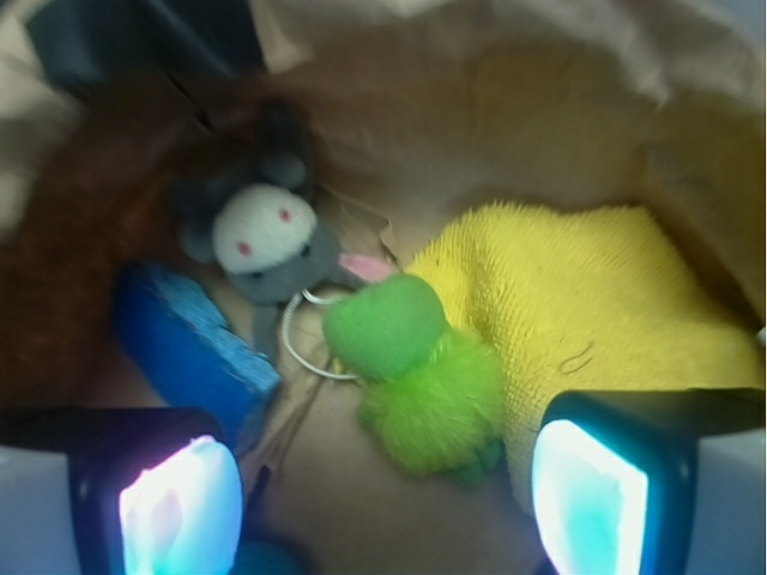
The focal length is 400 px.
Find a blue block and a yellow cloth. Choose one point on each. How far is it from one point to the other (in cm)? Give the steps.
Blue block: at (191, 342), depth ≈ 12.6 cm
Yellow cloth: at (599, 313), depth ≈ 12.0 cm
Gap across the image ≈ 12.9 cm
Depth gap = 12.6 - 12.0 = 0.6 cm
Total distance = √(gap across the image² + depth gap²) = √(12.9² + 0.6²) = 12.9 cm
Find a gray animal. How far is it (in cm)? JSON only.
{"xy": [264, 235], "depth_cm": 11.6}
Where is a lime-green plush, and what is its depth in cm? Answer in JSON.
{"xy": [420, 371], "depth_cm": 11.4}
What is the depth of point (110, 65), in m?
0.057
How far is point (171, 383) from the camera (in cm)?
12.7
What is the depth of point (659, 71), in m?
0.081
